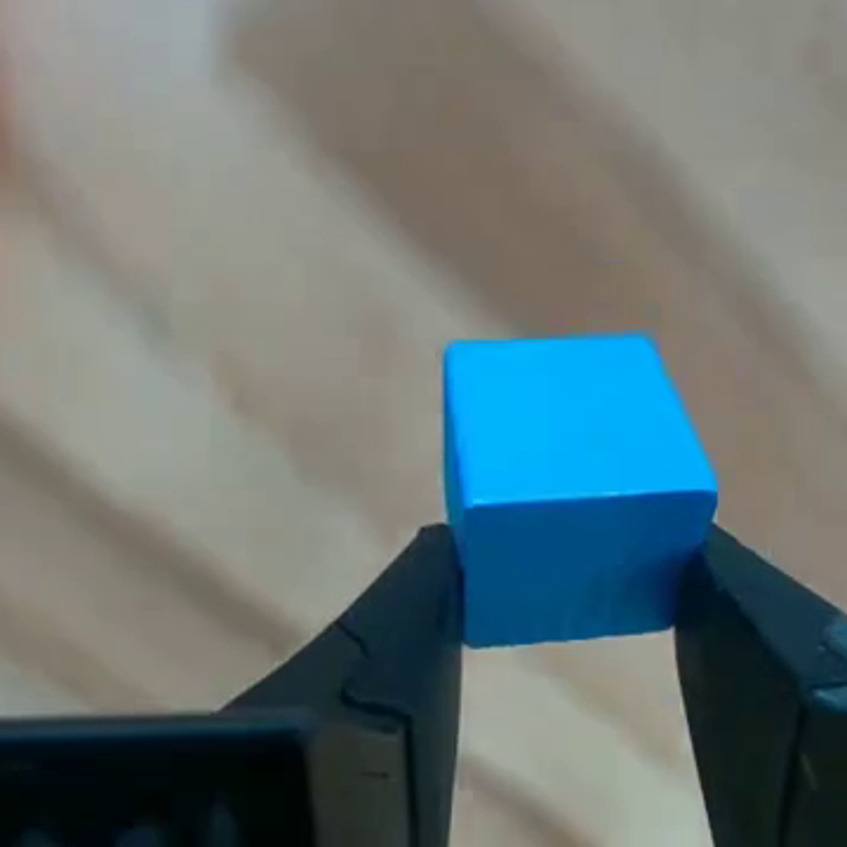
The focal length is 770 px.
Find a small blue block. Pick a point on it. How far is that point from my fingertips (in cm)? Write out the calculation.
Where the fingertips would meet: pixel (558, 556), depth ≈ 10.9 cm
Small blue block: pixel (568, 481), depth ≈ 8.4 cm
Ahead = object depth − fingertip depth = 8.4 − 10.9 = -2.5 cm
Right of the fingertips ≈ -0.1 cm
Down from the fingertips ≈ -1.3 cm
Straight-line distance = √(ahead² + right² + down²) = √((-2.5)² + (-0.1)² + (-1.3)²) = 2.8 cm
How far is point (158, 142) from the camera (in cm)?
13.5
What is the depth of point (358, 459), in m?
0.165
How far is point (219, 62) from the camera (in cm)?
12.8
